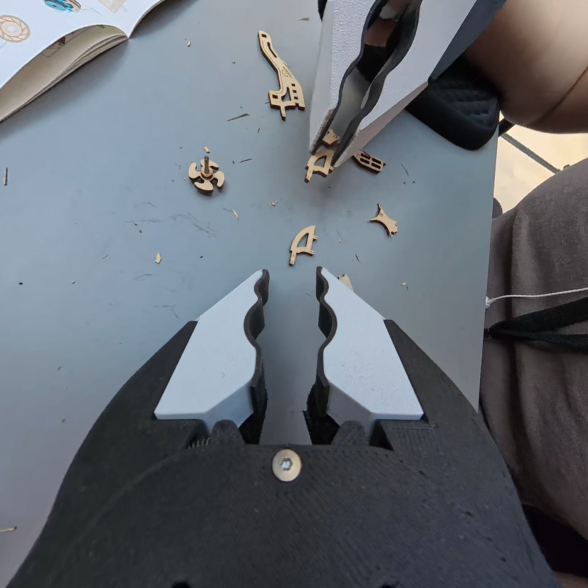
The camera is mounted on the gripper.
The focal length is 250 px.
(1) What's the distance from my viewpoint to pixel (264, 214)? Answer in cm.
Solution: 17
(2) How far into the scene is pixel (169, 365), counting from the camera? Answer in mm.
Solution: 77
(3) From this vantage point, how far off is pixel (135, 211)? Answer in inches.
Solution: 6
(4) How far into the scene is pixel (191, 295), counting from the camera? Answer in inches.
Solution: 6
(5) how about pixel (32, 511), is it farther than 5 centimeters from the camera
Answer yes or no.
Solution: yes
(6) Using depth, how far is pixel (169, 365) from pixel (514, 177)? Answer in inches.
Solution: 90
